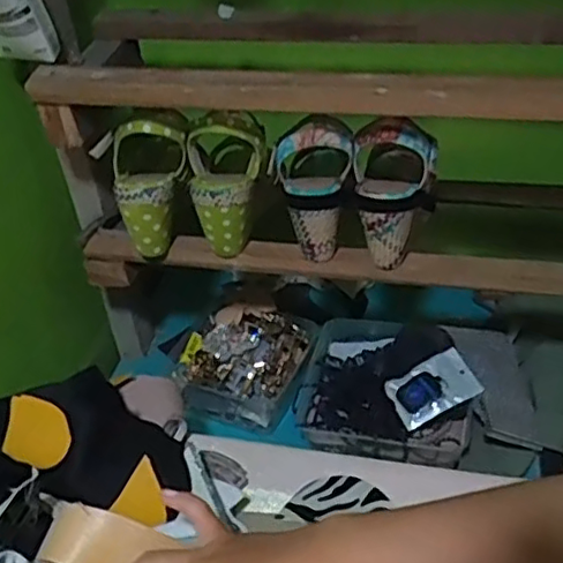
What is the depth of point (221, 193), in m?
0.697
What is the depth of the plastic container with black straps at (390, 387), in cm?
87.1
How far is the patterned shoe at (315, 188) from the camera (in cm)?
71.2
